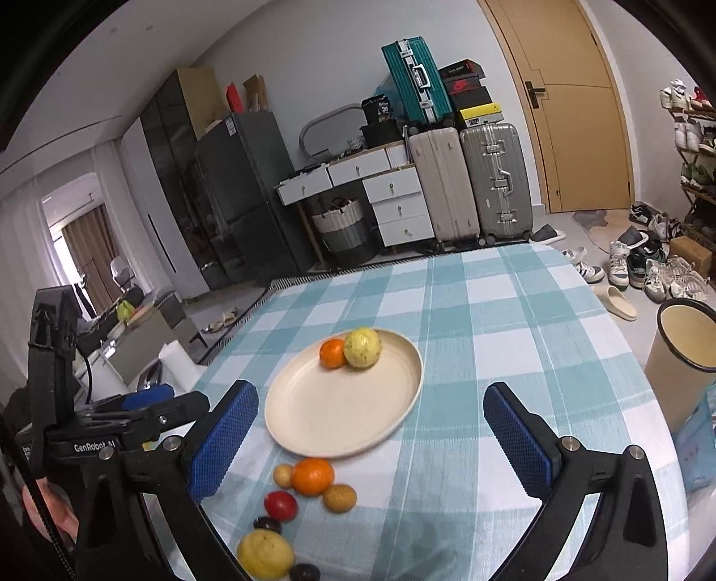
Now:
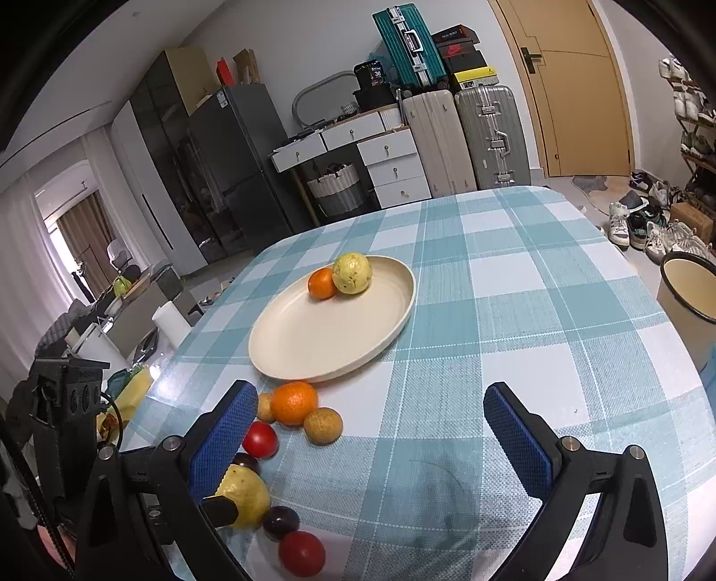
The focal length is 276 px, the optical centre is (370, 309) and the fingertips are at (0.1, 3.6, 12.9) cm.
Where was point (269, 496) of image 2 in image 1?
[293, 553]
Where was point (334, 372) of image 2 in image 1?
[349, 452]
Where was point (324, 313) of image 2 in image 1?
[336, 385]
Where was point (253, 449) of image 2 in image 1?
[276, 513]
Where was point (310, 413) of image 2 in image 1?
[328, 488]
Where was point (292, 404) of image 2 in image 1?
[311, 480]
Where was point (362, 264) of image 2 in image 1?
[373, 341]
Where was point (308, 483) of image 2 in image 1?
[327, 543]
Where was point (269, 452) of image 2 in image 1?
[290, 516]
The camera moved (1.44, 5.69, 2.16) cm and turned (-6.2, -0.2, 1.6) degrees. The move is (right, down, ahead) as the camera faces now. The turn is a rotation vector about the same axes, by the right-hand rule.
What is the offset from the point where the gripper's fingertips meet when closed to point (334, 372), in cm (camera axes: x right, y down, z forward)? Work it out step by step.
Match in image 1: (349, 452)
Lens distortion: too large to triangulate
Estimated depth ≈ 23.1 cm
Right of the camera ≈ -3.1 cm
Down from the camera ≈ 5.5 cm
From the fingertips = (right, down, depth) − fingertips = (-3.1, 5.5, 23.1) − (0.1, 3.6, 12.9) = (-3.2, 1.9, 10.2) cm
Between the fingers? no
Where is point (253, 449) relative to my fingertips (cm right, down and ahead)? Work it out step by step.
Match in image 1: (276, 513)
Lens distortion: too large to triangulate
Estimated depth ≈ 18.8 cm
Right of the camera ≈ -9.5 cm
Down from the camera ≈ 11.4 cm
From the fingertips = (right, down, depth) − fingertips = (-9.5, 11.4, 18.8) − (0.1, 3.6, 12.9) = (-9.6, 7.8, 5.9) cm
Between the fingers? no
